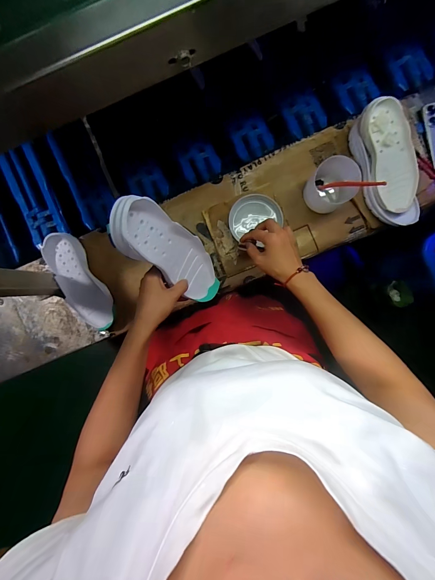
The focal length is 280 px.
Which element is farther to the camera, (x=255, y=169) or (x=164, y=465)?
(x=255, y=169)

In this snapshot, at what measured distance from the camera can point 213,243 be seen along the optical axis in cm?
64.3

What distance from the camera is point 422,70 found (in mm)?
673

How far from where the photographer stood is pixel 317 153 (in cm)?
63.9

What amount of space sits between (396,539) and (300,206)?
61.7cm

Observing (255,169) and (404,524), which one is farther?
(255,169)

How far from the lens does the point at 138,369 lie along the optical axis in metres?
0.41

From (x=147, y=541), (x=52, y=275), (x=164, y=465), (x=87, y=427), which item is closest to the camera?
(x=147, y=541)

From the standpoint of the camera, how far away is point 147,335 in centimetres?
40.5

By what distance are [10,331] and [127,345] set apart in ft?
1.56

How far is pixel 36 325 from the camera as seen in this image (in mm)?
678

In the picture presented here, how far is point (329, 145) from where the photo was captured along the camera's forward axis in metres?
0.64

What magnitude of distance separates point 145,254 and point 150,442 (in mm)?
252

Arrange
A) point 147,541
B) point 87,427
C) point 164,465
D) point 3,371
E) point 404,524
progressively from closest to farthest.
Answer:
point 404,524 → point 147,541 → point 164,465 → point 87,427 → point 3,371

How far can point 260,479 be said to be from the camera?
18.9 cm

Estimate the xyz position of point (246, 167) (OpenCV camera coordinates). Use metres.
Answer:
(0.068, -0.286, 0.641)

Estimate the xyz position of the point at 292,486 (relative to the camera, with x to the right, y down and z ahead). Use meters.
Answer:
(0.050, 0.132, 0.185)

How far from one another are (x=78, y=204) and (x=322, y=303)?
0.63m

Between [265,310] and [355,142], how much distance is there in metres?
0.43

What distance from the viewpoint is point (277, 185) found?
2.149ft

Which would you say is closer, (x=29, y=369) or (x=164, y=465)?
(x=164, y=465)

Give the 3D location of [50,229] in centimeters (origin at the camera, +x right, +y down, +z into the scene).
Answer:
(-42.2, -15.4, 69.5)

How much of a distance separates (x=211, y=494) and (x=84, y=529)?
0.309 feet
